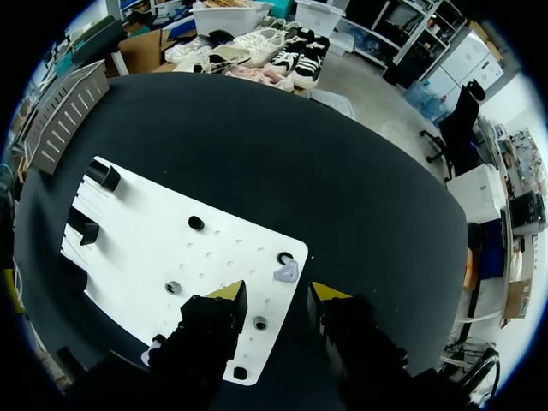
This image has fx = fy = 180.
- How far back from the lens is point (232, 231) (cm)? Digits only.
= 15.1
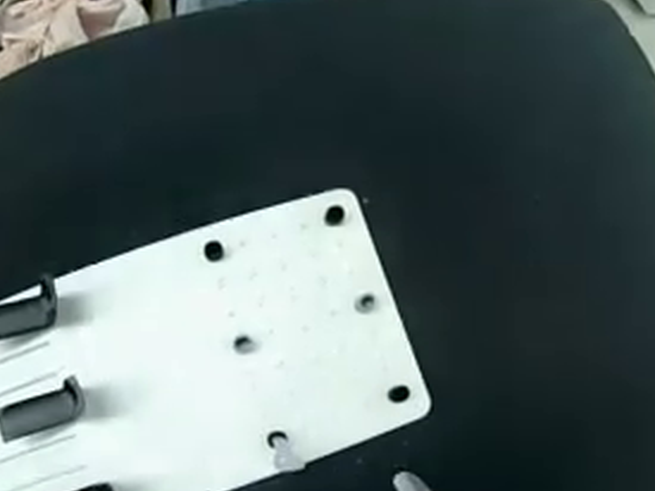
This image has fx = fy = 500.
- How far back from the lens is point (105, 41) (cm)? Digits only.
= 36.1
